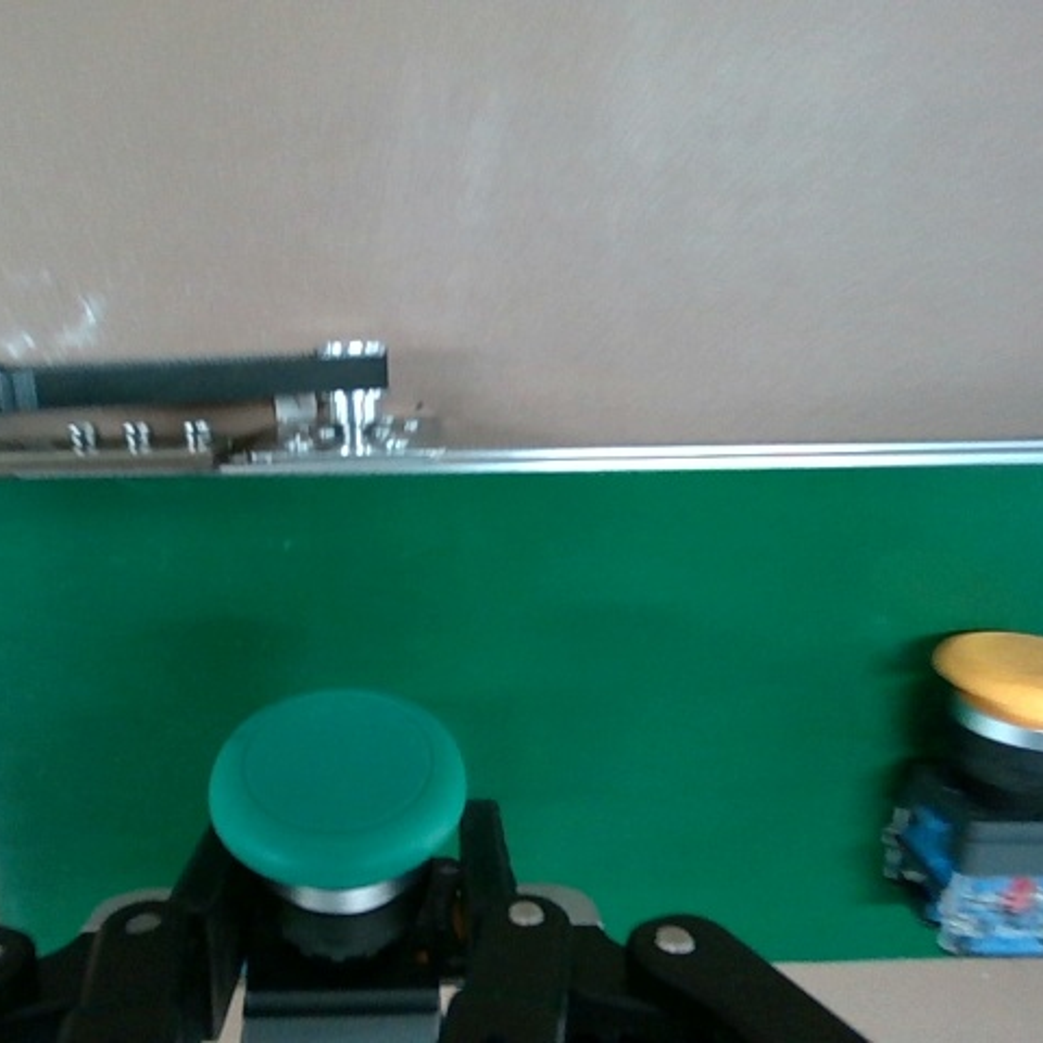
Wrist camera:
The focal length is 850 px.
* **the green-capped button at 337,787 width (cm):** 4.0
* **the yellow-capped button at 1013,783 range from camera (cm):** 20.8
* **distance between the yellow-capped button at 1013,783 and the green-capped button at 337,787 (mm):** 181
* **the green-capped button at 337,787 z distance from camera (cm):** 13.0
